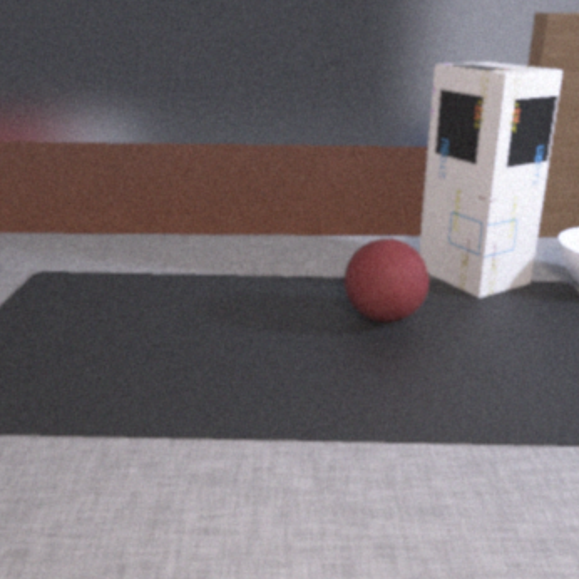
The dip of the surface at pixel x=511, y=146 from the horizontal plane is 90 degrees.
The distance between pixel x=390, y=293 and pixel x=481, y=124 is 6.4 in.
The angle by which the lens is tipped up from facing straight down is 67 degrees.
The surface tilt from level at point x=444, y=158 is 90 degrees.
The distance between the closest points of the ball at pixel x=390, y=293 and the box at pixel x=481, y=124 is 2.5 in.
